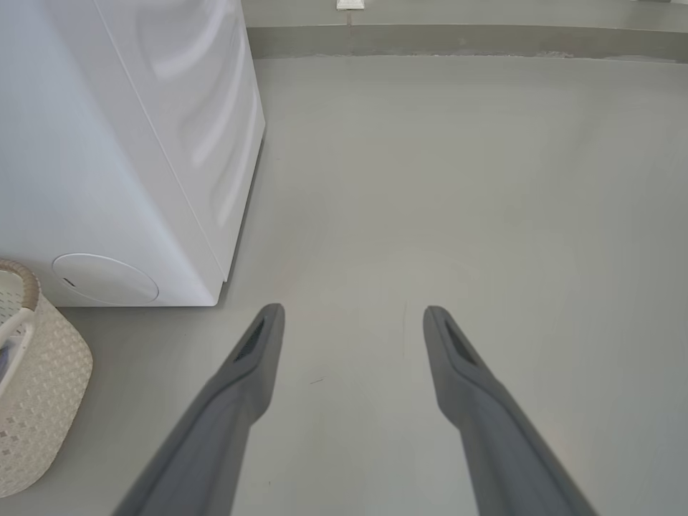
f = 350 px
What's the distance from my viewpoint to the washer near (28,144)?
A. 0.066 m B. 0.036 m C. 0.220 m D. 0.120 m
C.
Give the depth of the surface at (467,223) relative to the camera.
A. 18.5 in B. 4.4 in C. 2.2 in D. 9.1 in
A.
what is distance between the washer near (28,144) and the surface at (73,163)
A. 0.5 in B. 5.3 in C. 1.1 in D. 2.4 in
C.
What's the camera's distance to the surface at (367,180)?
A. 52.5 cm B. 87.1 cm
A.
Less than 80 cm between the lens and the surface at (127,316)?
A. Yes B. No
A.
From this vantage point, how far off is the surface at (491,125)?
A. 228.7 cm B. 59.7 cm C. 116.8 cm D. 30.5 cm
B.
